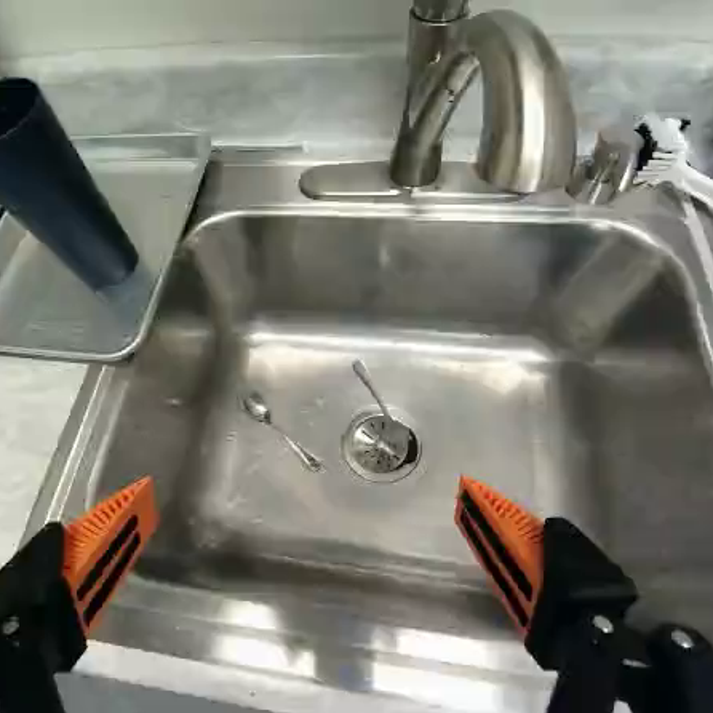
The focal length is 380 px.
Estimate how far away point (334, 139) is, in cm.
48.4
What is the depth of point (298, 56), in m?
0.417
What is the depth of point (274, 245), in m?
0.493
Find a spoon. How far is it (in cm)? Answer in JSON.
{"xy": [253, 403], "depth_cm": 58.5}
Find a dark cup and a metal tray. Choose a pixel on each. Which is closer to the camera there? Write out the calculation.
Dark cup: pixel (58, 207), depth ≈ 33.3 cm
Metal tray: pixel (19, 304), depth ≈ 43.6 cm
Compare the depths: 33.3 < 43.6
Closer: dark cup
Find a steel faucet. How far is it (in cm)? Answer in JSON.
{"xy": [528, 135], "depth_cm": 19.5}
